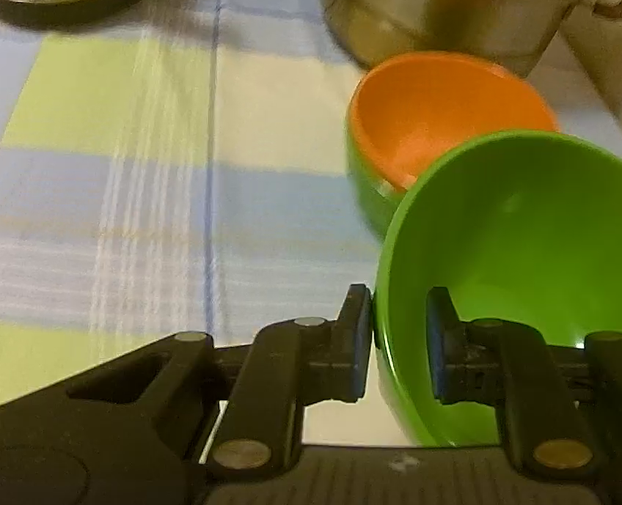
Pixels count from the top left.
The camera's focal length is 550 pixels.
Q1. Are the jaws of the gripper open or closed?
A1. They are open.

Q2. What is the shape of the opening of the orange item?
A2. The opening of the orange item is round.

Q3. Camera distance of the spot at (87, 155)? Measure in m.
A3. 0.40 meters

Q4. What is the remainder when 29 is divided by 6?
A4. The remainder is 5.

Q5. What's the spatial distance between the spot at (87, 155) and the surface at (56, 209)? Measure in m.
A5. 0.05 meters

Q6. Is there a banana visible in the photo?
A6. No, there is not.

